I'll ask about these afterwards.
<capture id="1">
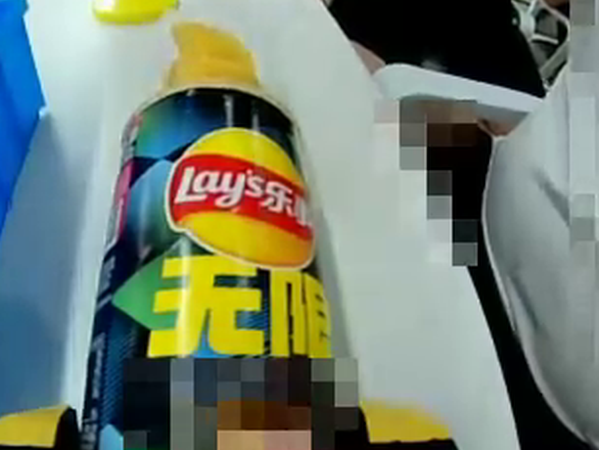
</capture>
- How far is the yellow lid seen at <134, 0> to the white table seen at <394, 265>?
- Roughly 27.4 centimeters in a straight line.
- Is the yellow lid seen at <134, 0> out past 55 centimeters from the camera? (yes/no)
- No
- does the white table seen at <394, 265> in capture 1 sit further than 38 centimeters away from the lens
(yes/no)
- No
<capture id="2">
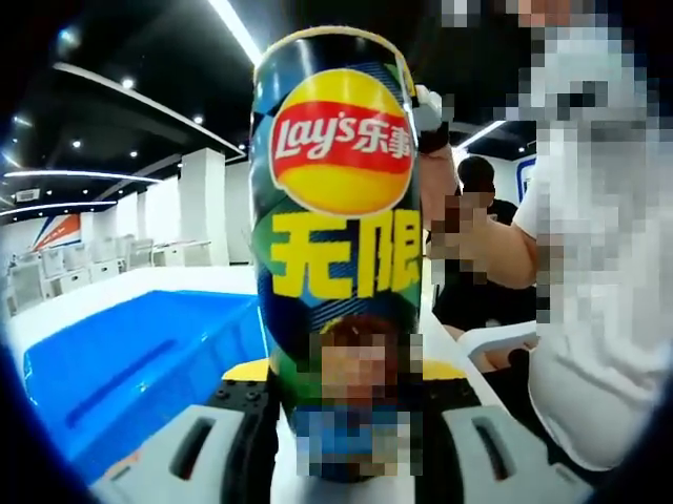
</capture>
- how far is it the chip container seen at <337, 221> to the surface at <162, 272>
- It comes to 96.5 centimeters.
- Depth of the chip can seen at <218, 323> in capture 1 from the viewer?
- Maybe 8.6 centimeters.
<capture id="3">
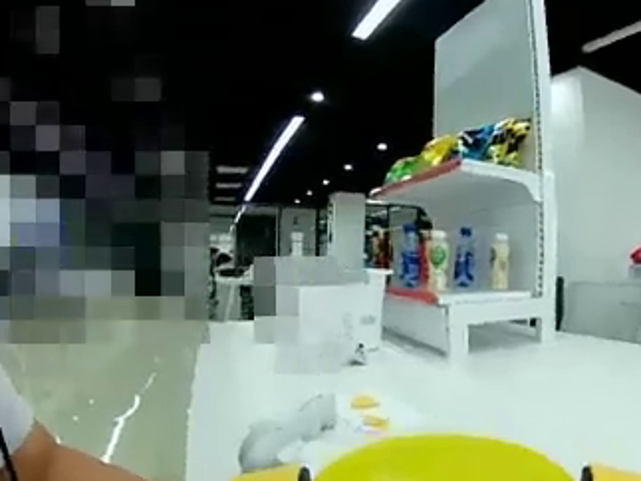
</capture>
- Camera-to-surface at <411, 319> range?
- Approximately 124.7 centimeters.
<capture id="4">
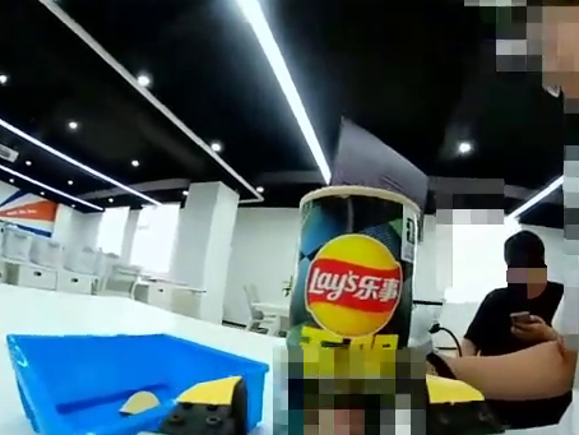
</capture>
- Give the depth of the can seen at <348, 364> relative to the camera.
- Close to 9.8 centimeters.
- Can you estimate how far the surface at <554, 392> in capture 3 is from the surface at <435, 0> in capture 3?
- About 285.5 centimeters apart.
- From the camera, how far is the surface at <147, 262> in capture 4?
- About 526.7 centimeters.
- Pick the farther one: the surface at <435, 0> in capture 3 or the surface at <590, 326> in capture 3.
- My answer is the surface at <435, 0> in capture 3.
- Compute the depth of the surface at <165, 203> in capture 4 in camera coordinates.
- The surface at <165, 203> in capture 4 sits about 571.1 centimeters away.
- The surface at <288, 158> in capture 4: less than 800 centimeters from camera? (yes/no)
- Yes
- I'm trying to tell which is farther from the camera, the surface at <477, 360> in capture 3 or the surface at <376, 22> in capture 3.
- the surface at <376, 22> in capture 3
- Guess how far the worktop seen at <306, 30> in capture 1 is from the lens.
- Approximately 29.3 centimeters.
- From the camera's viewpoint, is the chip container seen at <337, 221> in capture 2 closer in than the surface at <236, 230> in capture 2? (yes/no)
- Yes
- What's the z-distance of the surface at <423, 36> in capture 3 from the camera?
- About 305.1 centimeters from the camera.
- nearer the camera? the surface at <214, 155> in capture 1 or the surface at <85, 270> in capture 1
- Looks like the surface at <214, 155> in capture 1.
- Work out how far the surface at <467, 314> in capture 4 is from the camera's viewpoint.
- Depth: 357.3 centimeters.
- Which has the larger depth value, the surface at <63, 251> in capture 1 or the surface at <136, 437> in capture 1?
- My answer is the surface at <63, 251> in capture 1.
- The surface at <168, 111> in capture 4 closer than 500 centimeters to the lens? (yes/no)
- Yes
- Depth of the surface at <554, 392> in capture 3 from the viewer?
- The depth is 66.4 centimeters.
